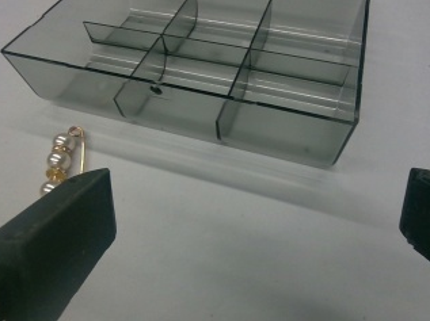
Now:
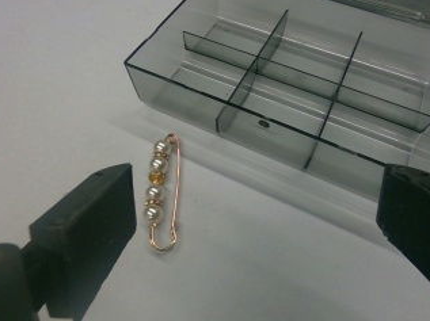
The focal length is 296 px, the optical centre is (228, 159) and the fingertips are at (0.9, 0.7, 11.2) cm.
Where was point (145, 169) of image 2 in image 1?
[45, 168]
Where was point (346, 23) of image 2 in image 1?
[258, 0]
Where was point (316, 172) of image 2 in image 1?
[234, 141]
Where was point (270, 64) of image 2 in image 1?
[180, 41]
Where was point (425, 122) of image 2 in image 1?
[344, 73]
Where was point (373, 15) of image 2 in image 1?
out of view
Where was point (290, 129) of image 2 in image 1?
[194, 91]
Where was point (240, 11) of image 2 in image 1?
[157, 2]
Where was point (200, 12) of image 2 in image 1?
[104, 4]
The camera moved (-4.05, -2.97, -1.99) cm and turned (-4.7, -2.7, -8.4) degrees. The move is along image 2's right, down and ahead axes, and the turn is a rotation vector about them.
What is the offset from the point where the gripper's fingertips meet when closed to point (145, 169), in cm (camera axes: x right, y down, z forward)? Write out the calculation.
In image 1: (45, 168)
Lens distortion: small
With the camera's turn undone = (45, 168) rotated by (4.7, 2.7, 8.4) degrees = (65, 119)
Shift in x = 65 − 145 = -80 px
Pixels from centre = 65 − 228 = -163 px
Depth = (focal length × move right − pixels from centre × move ahead) ÷ shift = (296 × (-4.05) − (-163) × (-1.99)) ÷ (-80) = (-1198.8 − 324.37) ÷ (-80) = -1523.17 ÷ (-80) = 19.0 cm
Right of the camera = (x − centre x) × depth ÷ focal length = (145 − 228) × 19.0 ÷ 296 = -5.3 cm
Down from the camera = (y − centre y) × depth ÷ focal length = (169 − 159) × 19.0 ÷ 296 = 0.6 cm
From the fingertips = (right, down, depth) − fingertips = (-5.3, 0.6, 19.0) − (0.9, 0.7, 11.2) = (-6.2, -0.1, 7.8) cm
Is that point where the fingertips would close? no
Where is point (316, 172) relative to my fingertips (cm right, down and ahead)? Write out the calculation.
In image 1: (234, 141)
Lens distortion: small
With the camera's turn undone = (234, 141) rotated by (4.7, 2.7, 8.4) degrees = (252, 119)
Shift in x = 252 − 316 = -64 px
Pixels from centre = 252 − 228 = 24 px
Depth = (focal length × move right − pixels from centre × move ahead) ÷ shift = (296 × (-4.05) − 24 × (-1.99)) ÷ (-64) = (-1198.8 − (-47.76)) ÷ (-64) = -1151.04 ÷ (-64) = 18.0 cm
Right of the camera = (x − centre x) × depth ÷ focal length = (316 − 228) × 18.0 ÷ 296 = 5.4 cm
Down from the camera = (y − centre y) × depth ÷ focal length = (172 − 159) × 18.0 ÷ 296 = 0.8 cm
From the fingertips = (right, down, depth) − fingertips = (5.4, 0.8, 18.0) − (0.9, 0.7, 11.2) = (4.5, 0.1, 6.8) cm
Is that point where the fingertips would close? no
